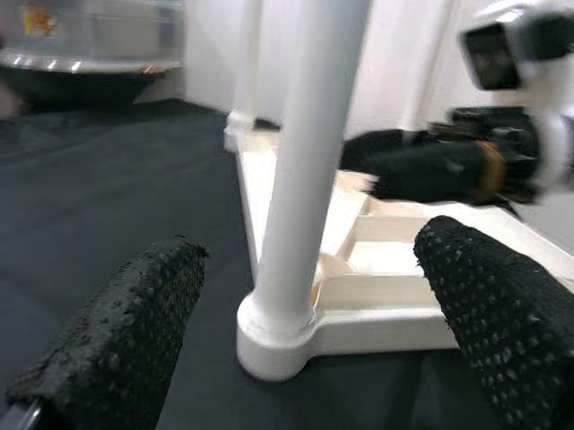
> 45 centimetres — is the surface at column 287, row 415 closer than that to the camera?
yes
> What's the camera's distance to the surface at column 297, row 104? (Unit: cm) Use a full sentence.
In this image, the depth of the surface at column 297, row 104 is roughly 17.0 centimetres.
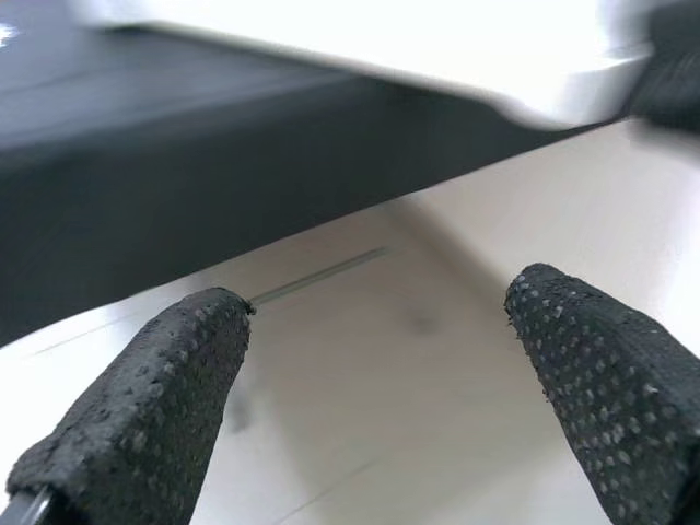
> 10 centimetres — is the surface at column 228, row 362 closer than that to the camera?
yes
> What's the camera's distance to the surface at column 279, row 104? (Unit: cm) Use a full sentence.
In this image, the depth of the surface at column 279, row 104 is roughly 25.8 centimetres.
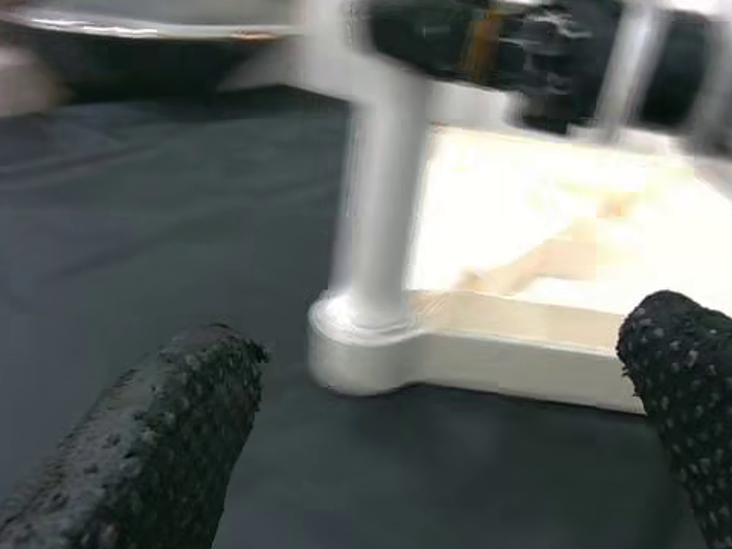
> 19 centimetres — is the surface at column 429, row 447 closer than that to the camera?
no
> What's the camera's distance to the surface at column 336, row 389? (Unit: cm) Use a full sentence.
In this image, the depth of the surface at column 336, row 389 is roughly 30.6 centimetres.
